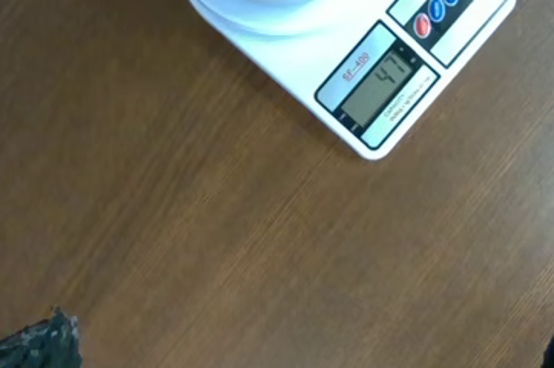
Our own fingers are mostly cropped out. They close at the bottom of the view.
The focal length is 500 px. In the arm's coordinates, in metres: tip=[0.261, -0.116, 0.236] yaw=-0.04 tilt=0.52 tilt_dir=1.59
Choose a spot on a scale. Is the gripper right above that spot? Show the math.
Scale: at (418, 45)
Where the gripper would land: (329, 247)
Gap right in the image: about 0.058 m
Gap up in the image: about 0.135 m
Image right, in the arm's axes = (cos(yaw), sin(yaw)) = (cos(-0.04), sin(-0.04)) = (0.999, -0.040)
Image up, in the arm's axes = (-sin(yaw), cos(yaw)) = (0.040, 0.999)
Move = gap right * image right + gap up * image up = 0.058 * (0.999, -0.040) + 0.135 * (0.040, 0.999) = (0.063, 0.133) m
Target = tip + move = (0.261, -0.116) + (0.063, 0.133) = (0.324, 0.017) m
Distance to move = sqrt(0.063^2 + 0.133^2) = 0.147 m
Lined up (within 0.02 m)? 0.147 >= 0.02, so no
